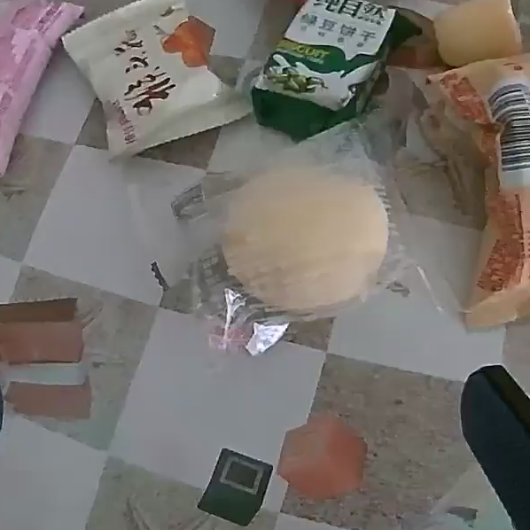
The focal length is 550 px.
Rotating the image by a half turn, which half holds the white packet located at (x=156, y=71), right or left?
Right.

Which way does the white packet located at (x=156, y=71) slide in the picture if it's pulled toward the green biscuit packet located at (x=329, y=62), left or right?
Right.

